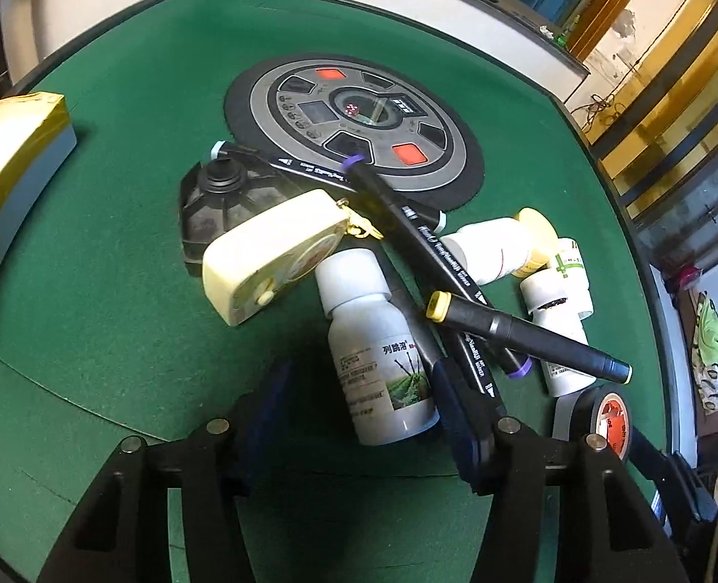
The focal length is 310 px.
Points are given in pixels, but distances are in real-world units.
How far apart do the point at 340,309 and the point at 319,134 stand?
140 mm

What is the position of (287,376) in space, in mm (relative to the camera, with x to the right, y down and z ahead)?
(-25, 30, 106)

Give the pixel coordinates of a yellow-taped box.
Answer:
(6,168)

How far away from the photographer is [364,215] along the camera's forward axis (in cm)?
16.6

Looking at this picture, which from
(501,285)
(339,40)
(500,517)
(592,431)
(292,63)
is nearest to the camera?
(500,517)

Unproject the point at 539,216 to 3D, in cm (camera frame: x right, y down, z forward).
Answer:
(12.6, -5.1, 18.8)

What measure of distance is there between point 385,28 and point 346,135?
348 millimetres

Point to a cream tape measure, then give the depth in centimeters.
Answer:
(270,254), 10.1 centimeters

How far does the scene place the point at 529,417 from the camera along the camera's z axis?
0.158 m

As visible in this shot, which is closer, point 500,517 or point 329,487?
point 500,517

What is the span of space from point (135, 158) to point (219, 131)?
0.060 meters

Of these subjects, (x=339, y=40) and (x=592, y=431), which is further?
(x=339, y=40)

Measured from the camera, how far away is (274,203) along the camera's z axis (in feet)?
0.452

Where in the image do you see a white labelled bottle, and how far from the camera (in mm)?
[377,356], 110 mm

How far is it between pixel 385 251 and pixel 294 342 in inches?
2.58

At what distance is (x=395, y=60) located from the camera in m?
0.308

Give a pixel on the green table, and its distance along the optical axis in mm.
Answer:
(97, 265), 118 mm

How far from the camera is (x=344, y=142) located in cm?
20.2

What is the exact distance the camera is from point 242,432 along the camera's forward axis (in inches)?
2.99

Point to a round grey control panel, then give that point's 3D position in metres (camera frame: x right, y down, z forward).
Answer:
[357,127], at (-0.002, -0.123, 0.214)

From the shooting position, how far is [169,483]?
64 millimetres

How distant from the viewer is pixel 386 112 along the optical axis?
9.36 inches
